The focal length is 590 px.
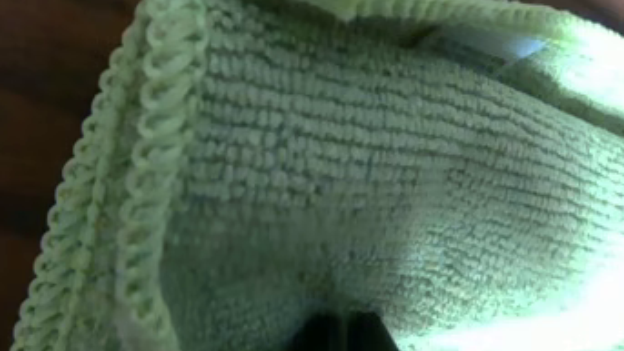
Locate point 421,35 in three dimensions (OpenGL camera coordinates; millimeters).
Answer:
(16, 20, -83)

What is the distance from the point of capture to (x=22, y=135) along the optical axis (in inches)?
2.53

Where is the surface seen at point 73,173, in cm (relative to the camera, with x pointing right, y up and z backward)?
(-2.7, 0.0, -6.8)

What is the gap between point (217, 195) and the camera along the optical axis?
0.07 metres

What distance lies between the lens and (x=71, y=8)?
62 millimetres

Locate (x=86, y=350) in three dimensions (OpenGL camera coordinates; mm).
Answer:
(-26, -20, -71)

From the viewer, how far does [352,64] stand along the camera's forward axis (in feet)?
0.25

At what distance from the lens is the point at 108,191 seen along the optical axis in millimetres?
68

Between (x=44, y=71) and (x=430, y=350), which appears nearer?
(x=44, y=71)

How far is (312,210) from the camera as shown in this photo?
79 millimetres

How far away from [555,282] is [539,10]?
0.05 meters

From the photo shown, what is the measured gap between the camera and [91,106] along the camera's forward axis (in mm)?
67

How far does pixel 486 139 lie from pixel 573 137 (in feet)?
0.08

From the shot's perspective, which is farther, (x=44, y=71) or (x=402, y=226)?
(x=402, y=226)

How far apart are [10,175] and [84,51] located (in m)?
0.02

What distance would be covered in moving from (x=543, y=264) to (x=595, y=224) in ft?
0.05

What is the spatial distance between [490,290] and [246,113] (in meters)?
0.06

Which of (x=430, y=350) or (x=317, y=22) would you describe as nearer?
(x=317, y=22)

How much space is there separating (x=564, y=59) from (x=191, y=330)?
0.08 metres

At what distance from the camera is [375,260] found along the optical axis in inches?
3.50

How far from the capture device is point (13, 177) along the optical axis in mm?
65
